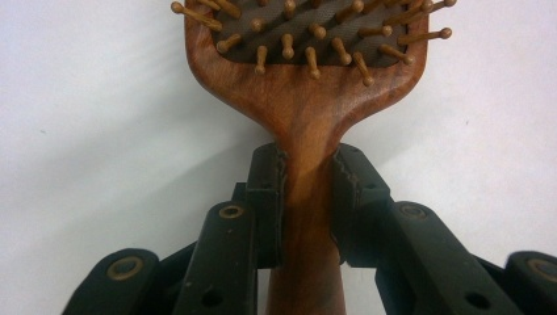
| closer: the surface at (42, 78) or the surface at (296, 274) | The surface at (296, 274). |
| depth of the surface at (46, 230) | 13.2 cm. |
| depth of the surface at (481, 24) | 15.9 cm. |
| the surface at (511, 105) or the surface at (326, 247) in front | The surface at (326, 247). |
